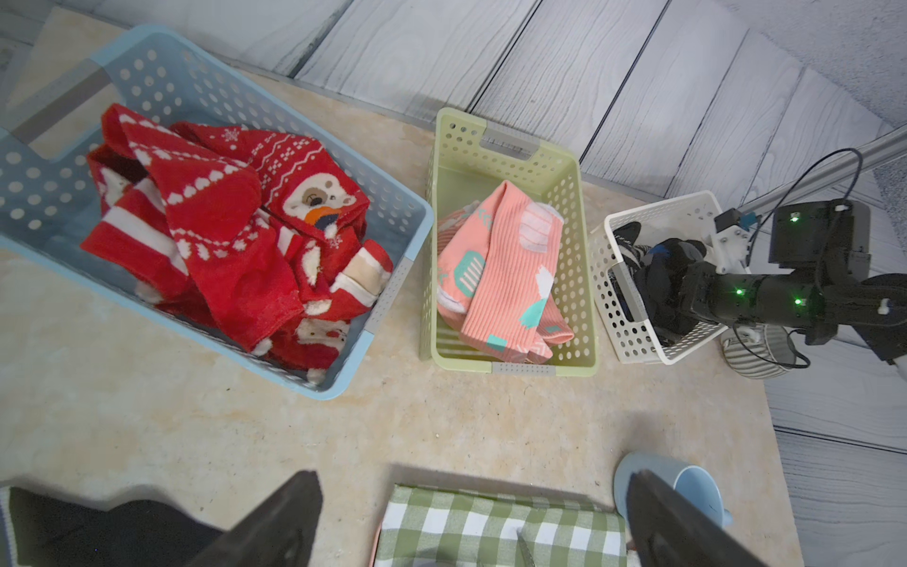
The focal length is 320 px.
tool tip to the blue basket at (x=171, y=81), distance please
That's about 44.0 centimetres.
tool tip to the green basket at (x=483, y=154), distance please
That's about 41.9 centimetres.
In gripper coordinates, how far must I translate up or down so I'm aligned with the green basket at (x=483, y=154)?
Shift 5.8 centimetres up.
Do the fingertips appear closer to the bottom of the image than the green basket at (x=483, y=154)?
Yes.
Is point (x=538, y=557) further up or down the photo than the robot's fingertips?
In the photo, point (x=538, y=557) appears further down.
